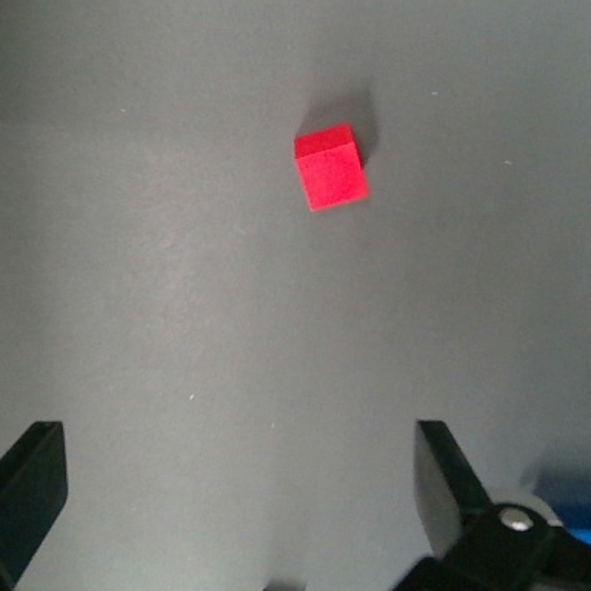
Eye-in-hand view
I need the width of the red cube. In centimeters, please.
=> 3.4
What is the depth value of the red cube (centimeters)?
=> 33.7
